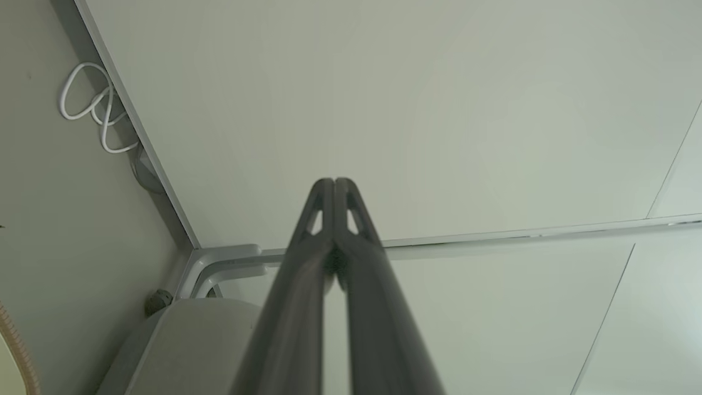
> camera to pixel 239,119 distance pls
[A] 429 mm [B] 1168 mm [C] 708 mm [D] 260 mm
[C]
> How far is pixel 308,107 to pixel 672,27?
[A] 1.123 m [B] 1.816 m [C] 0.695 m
[C]
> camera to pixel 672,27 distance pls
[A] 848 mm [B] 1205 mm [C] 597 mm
[C]
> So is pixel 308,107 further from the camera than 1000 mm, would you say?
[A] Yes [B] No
[B]
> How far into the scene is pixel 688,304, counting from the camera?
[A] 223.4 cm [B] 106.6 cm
[B]
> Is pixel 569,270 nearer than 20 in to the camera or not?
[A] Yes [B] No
[B]
